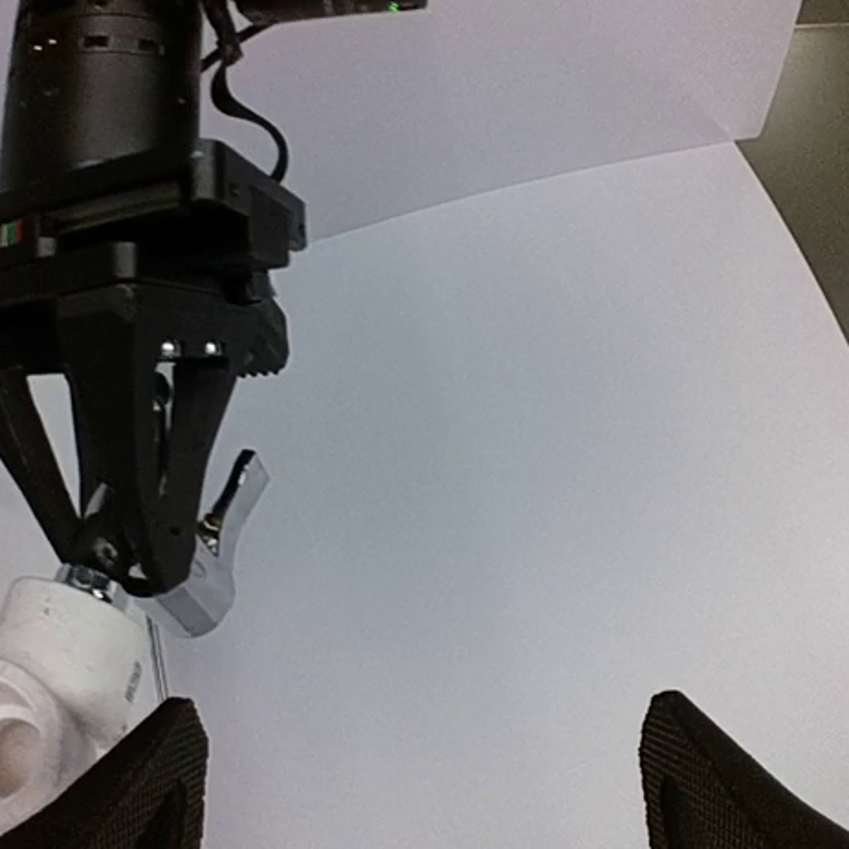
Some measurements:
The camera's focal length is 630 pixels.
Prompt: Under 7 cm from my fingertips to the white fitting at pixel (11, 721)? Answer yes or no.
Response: no

